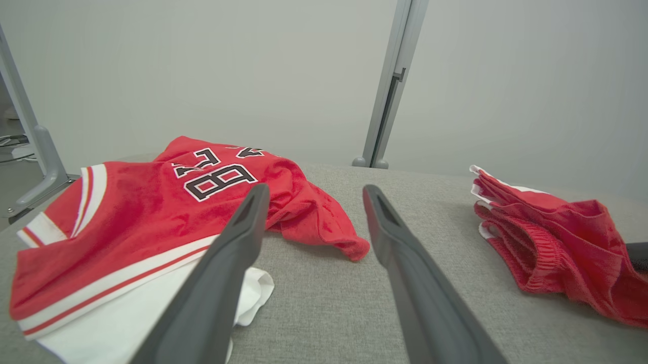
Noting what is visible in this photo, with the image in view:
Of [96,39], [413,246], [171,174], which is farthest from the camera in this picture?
[96,39]

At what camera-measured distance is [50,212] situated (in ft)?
0.640

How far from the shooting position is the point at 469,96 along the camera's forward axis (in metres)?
0.662

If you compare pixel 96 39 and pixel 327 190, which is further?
pixel 96 39

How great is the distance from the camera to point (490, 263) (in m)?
0.256

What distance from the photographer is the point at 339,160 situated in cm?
75.6

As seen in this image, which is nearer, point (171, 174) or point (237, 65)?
point (171, 174)

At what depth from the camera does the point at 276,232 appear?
26.1 cm

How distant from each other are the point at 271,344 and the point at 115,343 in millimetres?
102

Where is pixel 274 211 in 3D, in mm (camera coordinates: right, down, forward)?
(-52, 39, 260)

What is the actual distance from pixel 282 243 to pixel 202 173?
0.375 feet

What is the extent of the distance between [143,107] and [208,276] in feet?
2.627

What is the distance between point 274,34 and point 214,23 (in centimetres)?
14.1

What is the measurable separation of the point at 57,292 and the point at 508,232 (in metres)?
0.383

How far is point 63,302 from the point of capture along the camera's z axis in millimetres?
152

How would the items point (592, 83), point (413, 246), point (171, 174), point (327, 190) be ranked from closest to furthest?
point (413, 246)
point (171, 174)
point (327, 190)
point (592, 83)

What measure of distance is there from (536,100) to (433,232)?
2.138ft

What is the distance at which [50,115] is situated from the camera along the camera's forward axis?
0.680m

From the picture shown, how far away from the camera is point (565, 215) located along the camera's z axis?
22.0 centimetres

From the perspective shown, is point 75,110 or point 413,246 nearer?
point 413,246

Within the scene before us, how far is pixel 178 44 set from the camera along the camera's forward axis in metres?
0.598

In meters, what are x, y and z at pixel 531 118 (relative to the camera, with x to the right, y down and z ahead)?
(0.592, -0.162, 0.688)

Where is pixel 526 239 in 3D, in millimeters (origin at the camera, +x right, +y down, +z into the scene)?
(197, 63, 235)
